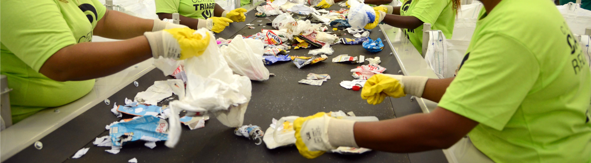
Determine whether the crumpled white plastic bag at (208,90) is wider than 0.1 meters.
yes

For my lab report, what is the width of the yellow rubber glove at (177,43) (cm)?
9.8 centimeters

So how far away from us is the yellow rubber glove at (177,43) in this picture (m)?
1.145 meters

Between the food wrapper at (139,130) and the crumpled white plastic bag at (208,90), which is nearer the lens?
the crumpled white plastic bag

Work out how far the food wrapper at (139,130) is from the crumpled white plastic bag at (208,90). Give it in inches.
14.5 inches

